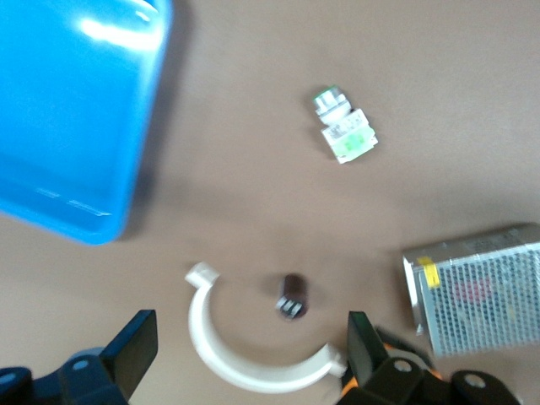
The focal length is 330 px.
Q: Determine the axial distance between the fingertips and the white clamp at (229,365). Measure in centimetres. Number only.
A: 19.8
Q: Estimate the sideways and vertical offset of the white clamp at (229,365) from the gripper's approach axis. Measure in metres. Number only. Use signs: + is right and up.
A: -0.039, -0.139
